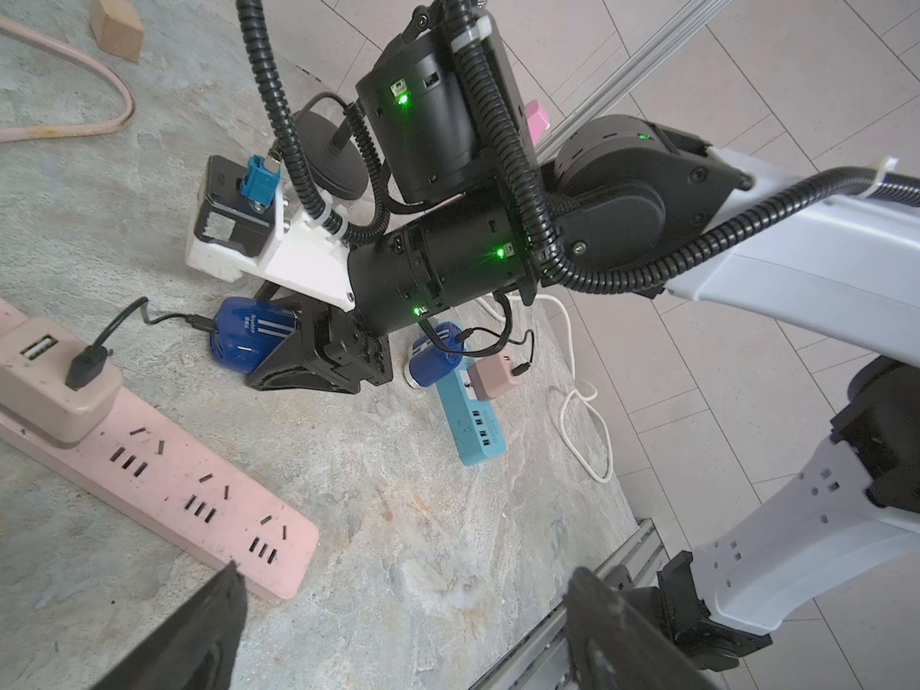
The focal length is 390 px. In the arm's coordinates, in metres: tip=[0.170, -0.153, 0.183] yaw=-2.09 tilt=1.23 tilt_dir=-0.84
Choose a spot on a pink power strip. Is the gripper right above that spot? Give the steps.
Pink power strip: at (140, 463)
Where the gripper would land: (181, 628)
Gap right in the picture ≈ -0.048 m
Gap up in the picture ≈ 0.068 m
Picture right, in the arm's axes = (cos(yaw), sin(yaw)) = (cos(-2.09), sin(-2.09)) = (-0.496, -0.868)
Picture up, in the arm's axes = (-sin(yaw), cos(yaw)) = (0.868, -0.496)
Move = gap right × picture right + gap up × picture up = -0.048 × (-0.496, -0.868) + 0.068 × (0.868, -0.496) = (0.083, 0.008) m
Goal = tip + move = (0.170, -0.153) + (0.083, 0.008) = (0.253, -0.145) m
Distance to move = √(0.083² + 0.008²) = 0.083 m
Lined up (within 0.02 m)? 0.083 ≥ 0.02, so no
